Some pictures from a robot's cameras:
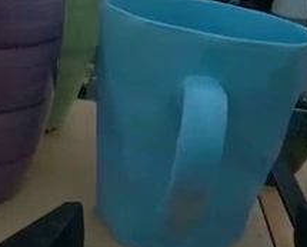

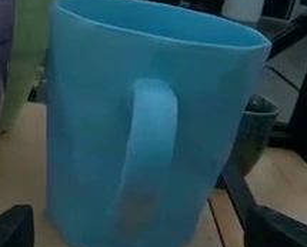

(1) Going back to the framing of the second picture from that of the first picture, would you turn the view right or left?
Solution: right
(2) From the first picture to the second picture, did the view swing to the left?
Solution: no
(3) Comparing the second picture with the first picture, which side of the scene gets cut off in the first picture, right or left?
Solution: right
